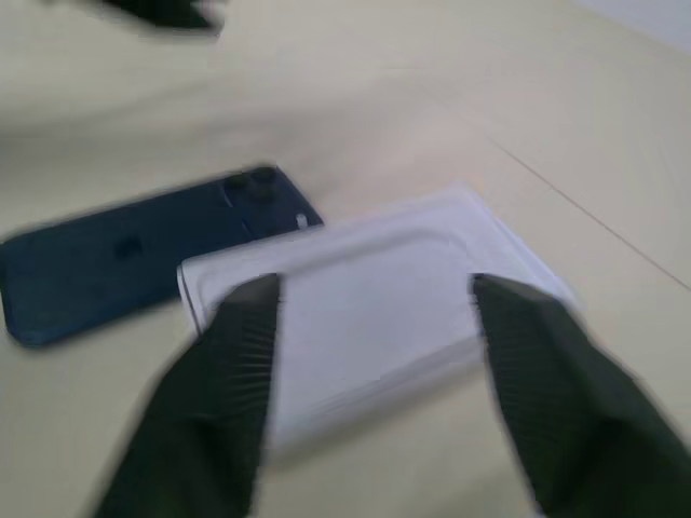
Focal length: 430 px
Determine whether the point at <299, 189> or the point at <403, 401> is closer to the camera.
Answer:
the point at <403, 401>
Compared with the point at <271, 377>, is the point at <364, 421> closer to the camera?
Answer:
no
what depth is the point at <487, 294> at
Answer:
9.3 cm
The point at <390, 438> is how far from the camera?
Answer:
13.5 cm
From the camera, how far is the point at <376, 435>?
Answer:
13.7 cm
I want to know how far the point at <487, 294> is from the point at <390, 438>.
Answer:
6.7 cm
